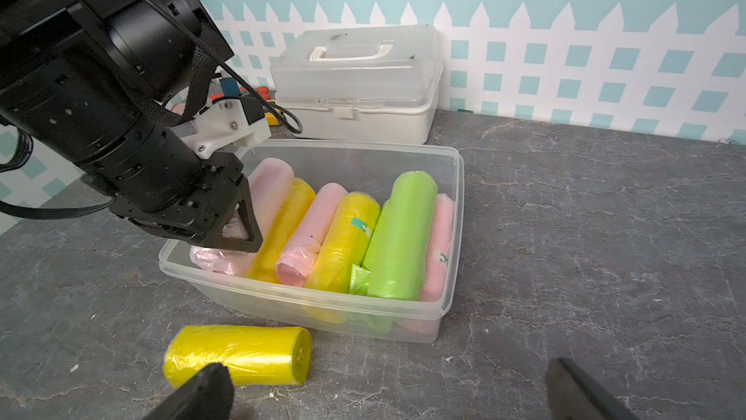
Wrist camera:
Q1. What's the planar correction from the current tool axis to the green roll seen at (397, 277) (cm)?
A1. 0.9 cm to the right / 9.6 cm down

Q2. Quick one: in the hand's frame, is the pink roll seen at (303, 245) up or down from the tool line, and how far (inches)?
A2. 4.4 in down

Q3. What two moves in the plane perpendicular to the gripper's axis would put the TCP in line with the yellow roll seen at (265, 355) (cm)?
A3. 11.3 cm to the left / 16.3 cm down

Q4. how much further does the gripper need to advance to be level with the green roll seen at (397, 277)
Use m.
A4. roughly 0.169 m

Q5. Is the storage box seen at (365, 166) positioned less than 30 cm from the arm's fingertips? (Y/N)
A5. N

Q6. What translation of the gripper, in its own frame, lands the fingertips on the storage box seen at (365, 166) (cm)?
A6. 3.1 cm to the left / 6.7 cm down / 35.1 cm forward

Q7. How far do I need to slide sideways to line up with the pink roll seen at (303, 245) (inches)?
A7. 3.7 in to the left

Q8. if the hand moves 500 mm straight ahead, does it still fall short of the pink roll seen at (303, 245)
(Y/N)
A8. N

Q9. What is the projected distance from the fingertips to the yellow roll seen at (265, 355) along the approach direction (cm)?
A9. roughly 14.5 cm

